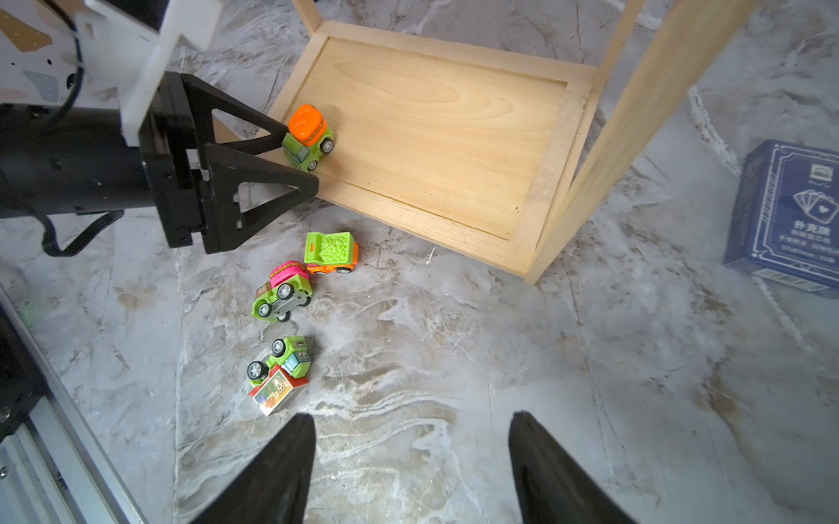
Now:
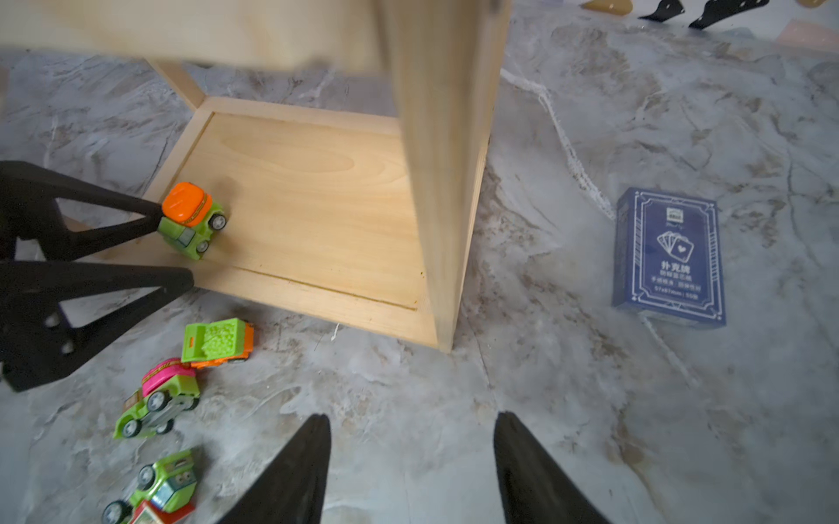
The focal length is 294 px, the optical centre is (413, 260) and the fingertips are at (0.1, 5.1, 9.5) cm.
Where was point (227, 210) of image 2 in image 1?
[335, 136]
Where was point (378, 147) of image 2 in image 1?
[485, 81]
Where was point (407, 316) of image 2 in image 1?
[499, 244]
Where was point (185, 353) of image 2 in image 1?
[307, 255]
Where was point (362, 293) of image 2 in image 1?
[458, 219]
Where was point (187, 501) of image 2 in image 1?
[305, 374]
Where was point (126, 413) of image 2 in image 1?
[260, 298]
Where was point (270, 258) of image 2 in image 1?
[376, 178]
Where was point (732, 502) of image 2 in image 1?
[832, 465]
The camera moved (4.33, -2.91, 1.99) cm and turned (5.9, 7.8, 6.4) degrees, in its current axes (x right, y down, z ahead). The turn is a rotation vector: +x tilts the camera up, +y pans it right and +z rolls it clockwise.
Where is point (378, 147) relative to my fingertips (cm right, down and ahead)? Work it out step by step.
Same point in image 1: (485, 81)
Lens distortion: small
Without the rotation = (485, 81) rotated by (-5.9, -7.8, -6.4) degrees = (424, 119)
Disparity in x = 424 - 378 = 46 px
Pixels from centre = 424 - 413 = 11 px
Depth = (focal length · move right - pixels from centre · move ahead) / disparity = (294 · 4.33 - 11 · 1.99) / 46 = (1273.02 - 21.89) / 46 = 1251.13 / 46 = 27.2 cm
Right of the camera ≈ -3.2 cm
Down from the camera ≈ -9.7 cm
From the fingertips = (right, down, depth) - fingertips = (-3.2, -9.7, 27.2) - (0.1, 5.1, 9.5) = (-3.3, -14.8, 17.7) cm
Would closing now pinch that exact spot? no
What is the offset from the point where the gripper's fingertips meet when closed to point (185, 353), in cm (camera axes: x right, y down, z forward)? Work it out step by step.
Same point in image 1: (307, 255)
Lens distortion: small
Without the rotation = (307, 255) rotated by (-5.9, -7.8, -6.4) degrees = (260, 301)
Disparity in x = 260 - 185 = 75 px
Pixels from centre = 260 - 413 = -153 px
Depth = (focal length · move right - pixels from centre · move ahead) / disparity = (294 · 4.33 - (-153) · 1.99) / 75 = (1273.02 - (-304.47)) / 75 = 1577.49 / 75 = 21.0 cm
Right of the camera ≈ -16.3 cm
Down from the camera ≈ 6.2 cm
From the fingertips = (right, down, depth) - fingertips = (-16.3, 6.2, 21.0) - (0.1, 5.1, 9.5) = (-16.4, 1.1, 11.5) cm
Would closing now pinch that exact spot? no
